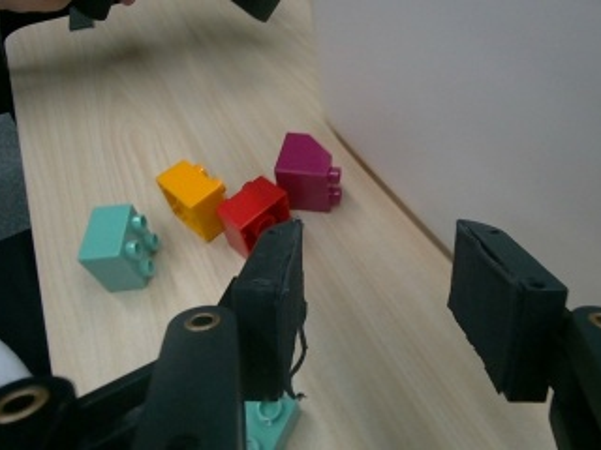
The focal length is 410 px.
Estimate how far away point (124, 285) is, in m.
0.205
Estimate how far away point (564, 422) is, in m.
0.066
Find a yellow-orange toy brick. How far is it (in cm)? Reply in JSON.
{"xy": [192, 190], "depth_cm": 20.8}
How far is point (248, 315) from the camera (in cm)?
7.2
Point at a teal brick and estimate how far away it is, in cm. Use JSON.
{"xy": [119, 244], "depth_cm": 18.7}
